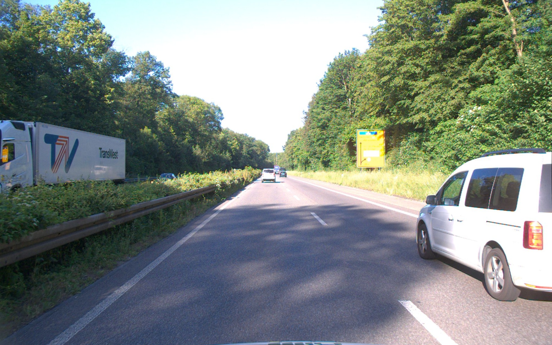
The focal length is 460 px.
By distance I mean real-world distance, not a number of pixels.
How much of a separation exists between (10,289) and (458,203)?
6.05m

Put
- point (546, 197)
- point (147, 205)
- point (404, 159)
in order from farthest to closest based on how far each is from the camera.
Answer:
point (404, 159), point (147, 205), point (546, 197)

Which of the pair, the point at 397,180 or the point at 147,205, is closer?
the point at 147,205

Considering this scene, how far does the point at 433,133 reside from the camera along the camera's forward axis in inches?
1381

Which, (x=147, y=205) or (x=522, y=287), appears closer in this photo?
(x=522, y=287)

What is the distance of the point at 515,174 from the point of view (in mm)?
5699

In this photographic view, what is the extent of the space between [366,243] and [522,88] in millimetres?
15489

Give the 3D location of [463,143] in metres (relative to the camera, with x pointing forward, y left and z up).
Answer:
(29.17, -11.51, 1.54)

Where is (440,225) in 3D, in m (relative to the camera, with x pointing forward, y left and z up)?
(7.68, -2.65, -0.88)

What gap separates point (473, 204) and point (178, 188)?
11897 mm

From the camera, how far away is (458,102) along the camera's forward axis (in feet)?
107

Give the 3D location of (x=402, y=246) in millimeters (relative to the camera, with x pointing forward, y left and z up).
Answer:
(9787, -2560, -1541)

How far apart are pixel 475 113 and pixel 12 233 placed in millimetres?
27795

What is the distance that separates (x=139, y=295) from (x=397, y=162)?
43.4m

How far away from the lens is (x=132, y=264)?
24.9ft

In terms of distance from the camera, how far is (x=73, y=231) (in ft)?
22.9

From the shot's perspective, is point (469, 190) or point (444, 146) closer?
point (469, 190)

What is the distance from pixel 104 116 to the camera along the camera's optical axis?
52.3 metres

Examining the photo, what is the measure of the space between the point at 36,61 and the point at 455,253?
54130 mm

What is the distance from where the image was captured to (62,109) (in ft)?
167

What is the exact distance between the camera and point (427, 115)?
34213mm

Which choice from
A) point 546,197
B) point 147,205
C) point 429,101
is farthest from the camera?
point 429,101

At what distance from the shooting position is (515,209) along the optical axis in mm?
5691
